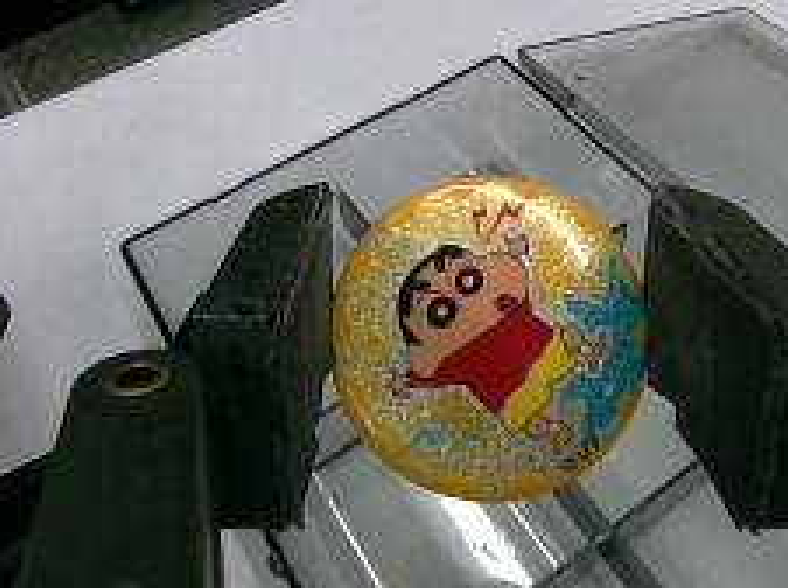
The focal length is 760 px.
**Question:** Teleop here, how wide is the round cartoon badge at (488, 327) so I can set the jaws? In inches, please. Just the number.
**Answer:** 1.4

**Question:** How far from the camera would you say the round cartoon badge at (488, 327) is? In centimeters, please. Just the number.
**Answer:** 8.6

